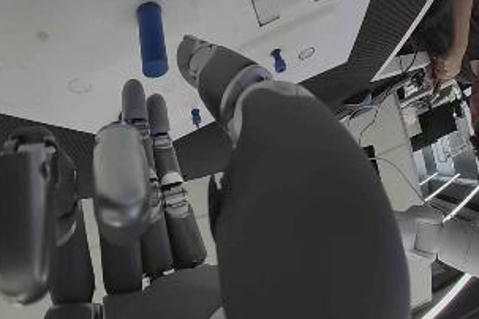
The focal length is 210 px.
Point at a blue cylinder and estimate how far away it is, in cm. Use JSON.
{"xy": [147, 15], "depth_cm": 12.2}
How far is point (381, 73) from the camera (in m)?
0.455
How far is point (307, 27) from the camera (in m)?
0.200
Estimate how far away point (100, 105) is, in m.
0.229
